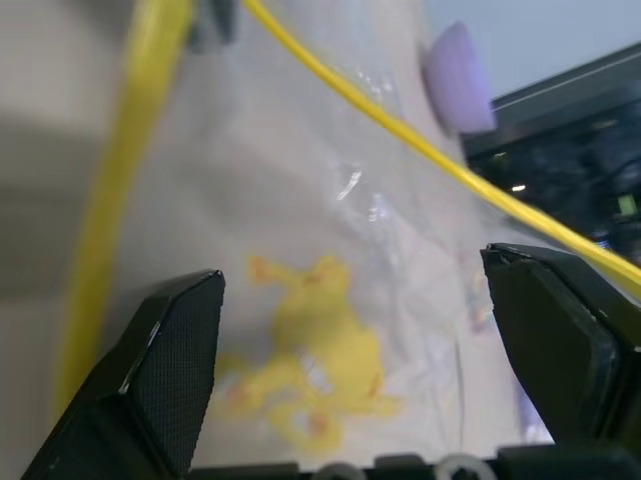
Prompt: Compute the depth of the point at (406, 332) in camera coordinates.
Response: Its depth is about 8.2in.

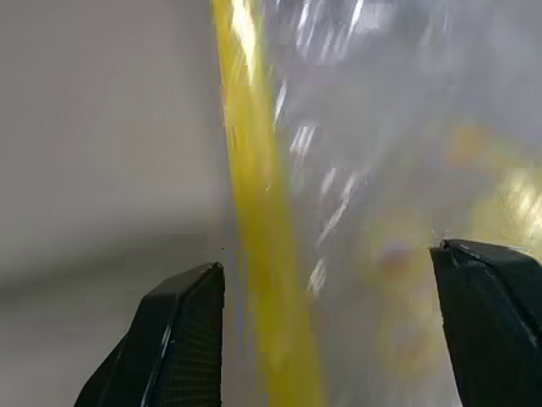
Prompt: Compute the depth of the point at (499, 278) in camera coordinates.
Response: Its depth is about 2.8in.

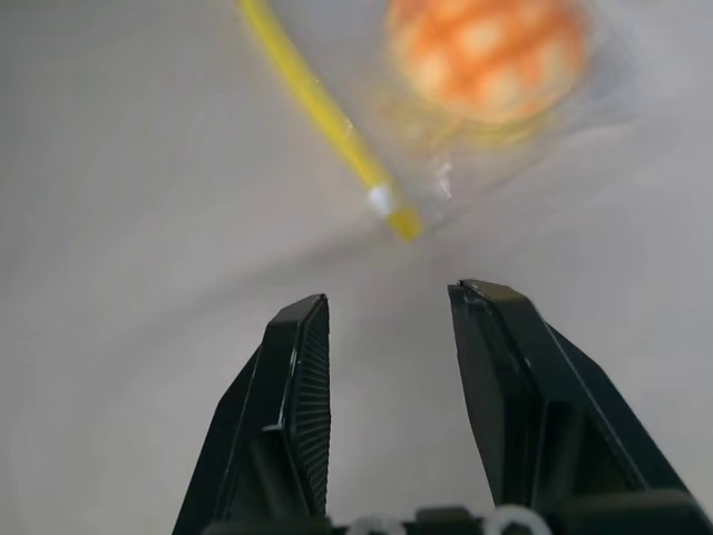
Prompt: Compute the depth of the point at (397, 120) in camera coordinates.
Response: Its depth is about 7.7in.

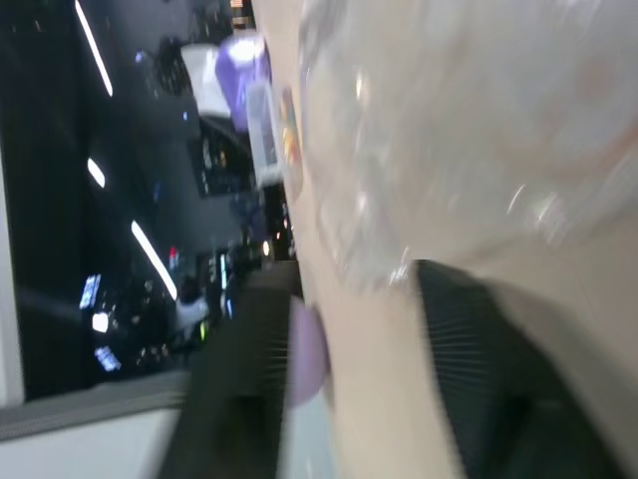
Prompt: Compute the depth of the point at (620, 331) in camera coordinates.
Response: Its depth is about 2.7in.

